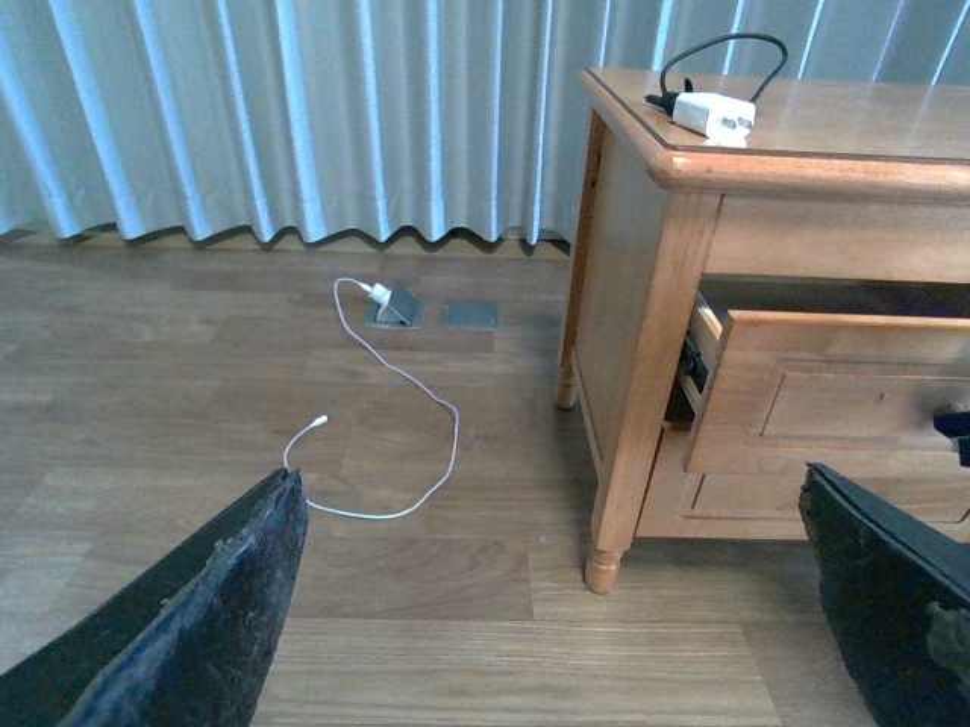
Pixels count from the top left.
Input: Determine how far the end effector tips are from the charger seen at (710, 114). Give it in cm. Digits only.
Output: 40.6
Input: Lateral shift needed to align the end effector with the nightstand seen at (637, 303) (cm)?
Output: right: 12.0
